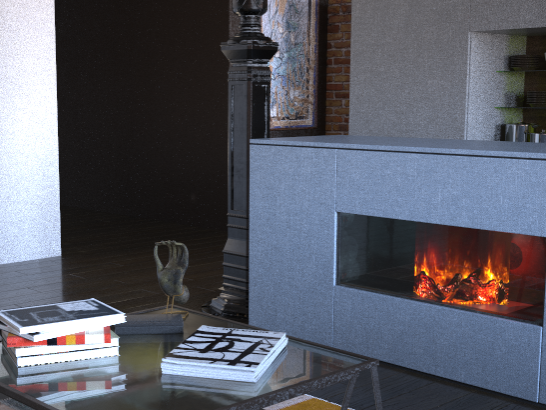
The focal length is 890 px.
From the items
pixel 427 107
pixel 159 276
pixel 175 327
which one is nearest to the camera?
pixel 175 327

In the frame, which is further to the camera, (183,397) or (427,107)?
(427,107)

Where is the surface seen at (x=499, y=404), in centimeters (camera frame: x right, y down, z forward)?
(76, 67, 302)

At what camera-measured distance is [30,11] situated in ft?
17.6

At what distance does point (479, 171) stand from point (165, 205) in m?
4.47

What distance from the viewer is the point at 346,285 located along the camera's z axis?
3554 mm

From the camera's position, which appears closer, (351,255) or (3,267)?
(351,255)

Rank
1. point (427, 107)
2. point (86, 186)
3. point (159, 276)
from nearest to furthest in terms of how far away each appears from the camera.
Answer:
point (159, 276) → point (427, 107) → point (86, 186)

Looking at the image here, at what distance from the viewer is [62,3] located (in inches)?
317

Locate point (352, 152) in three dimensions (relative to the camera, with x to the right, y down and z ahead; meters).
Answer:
(0.31, -0.20, 3.46)

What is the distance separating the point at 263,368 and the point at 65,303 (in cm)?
57

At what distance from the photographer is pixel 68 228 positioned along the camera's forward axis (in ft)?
22.5

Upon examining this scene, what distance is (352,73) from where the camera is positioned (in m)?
6.33

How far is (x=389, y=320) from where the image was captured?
11.1 feet

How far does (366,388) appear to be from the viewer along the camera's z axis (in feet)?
10.4

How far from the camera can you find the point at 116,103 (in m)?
7.61

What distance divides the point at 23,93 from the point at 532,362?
3.58 m

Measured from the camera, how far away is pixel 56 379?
191 cm

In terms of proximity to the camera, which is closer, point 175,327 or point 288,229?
point 175,327

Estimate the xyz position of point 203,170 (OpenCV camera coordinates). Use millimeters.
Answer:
(-547, -269, 6903)

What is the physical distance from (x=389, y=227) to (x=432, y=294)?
30 cm

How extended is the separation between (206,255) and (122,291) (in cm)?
116

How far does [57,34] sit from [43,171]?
9.88 ft
